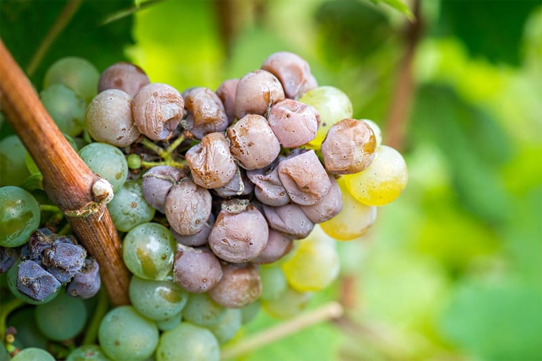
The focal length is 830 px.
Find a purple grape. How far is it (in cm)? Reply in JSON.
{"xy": [238, 234], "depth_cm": 16.6}
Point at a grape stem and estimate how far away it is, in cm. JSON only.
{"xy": [282, 330], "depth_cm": 24.3}
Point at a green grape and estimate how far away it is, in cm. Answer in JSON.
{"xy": [312, 263], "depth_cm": 19.6}
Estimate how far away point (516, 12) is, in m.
0.299
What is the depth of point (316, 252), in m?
0.198
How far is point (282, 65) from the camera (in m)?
0.177
